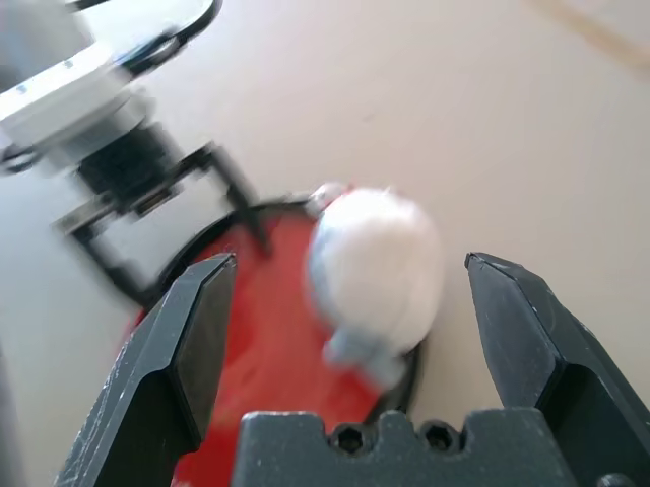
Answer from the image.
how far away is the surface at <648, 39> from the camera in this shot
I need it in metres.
0.46 m
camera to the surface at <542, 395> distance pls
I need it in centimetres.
8 cm
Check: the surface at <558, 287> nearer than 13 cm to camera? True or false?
false
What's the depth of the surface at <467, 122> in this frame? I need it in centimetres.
39 cm
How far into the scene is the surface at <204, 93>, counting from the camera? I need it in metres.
0.41 m
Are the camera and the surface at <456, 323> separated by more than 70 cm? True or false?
false
